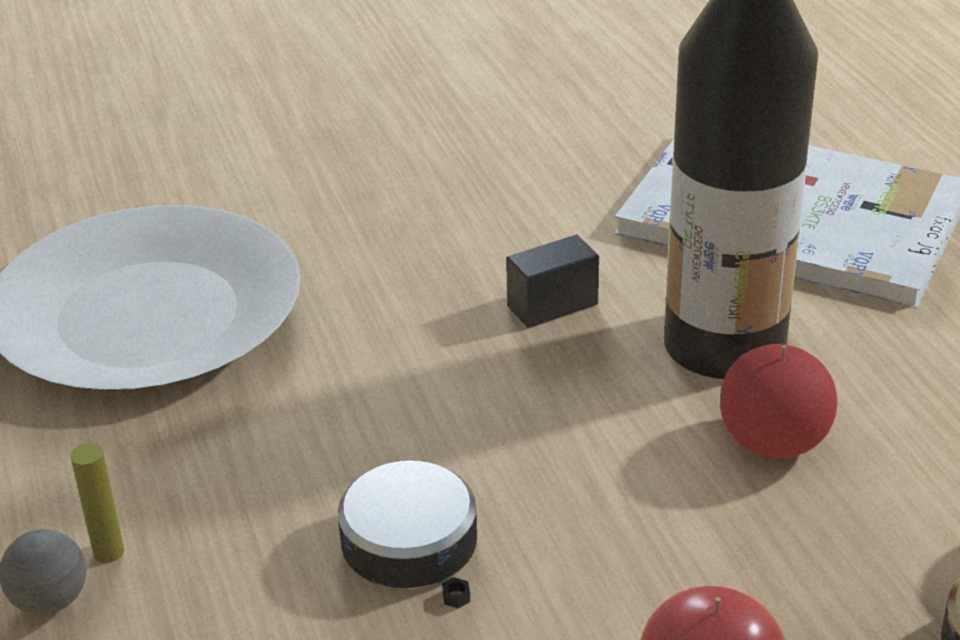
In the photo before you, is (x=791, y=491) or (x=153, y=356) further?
(x=153, y=356)

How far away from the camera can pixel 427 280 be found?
125.7 centimetres

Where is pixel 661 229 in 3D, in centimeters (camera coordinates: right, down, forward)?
(14.1, -7.0, 127.9)

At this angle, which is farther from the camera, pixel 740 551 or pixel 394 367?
pixel 394 367

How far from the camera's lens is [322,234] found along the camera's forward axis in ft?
4.301

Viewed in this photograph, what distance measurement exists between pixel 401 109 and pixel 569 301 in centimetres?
34.0

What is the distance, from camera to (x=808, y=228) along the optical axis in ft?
4.164

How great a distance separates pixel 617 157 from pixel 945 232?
11.13 inches

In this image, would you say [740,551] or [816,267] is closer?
[740,551]

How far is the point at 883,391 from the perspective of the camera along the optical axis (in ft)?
3.731

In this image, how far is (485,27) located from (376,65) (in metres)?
0.124

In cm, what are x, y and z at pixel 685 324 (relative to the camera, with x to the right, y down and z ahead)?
(14.2, 0.3, 114.2)

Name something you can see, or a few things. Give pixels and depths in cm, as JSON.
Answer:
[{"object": "block", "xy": [552, 280], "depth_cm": 118.9}, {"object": "plate", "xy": [144, 296], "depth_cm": 124.3}]

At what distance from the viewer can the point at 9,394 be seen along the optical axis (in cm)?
115.9

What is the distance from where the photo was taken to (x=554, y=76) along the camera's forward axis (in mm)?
1509

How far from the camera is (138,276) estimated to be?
4.147 ft

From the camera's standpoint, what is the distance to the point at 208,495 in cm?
107.1

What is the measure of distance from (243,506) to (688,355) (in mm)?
326
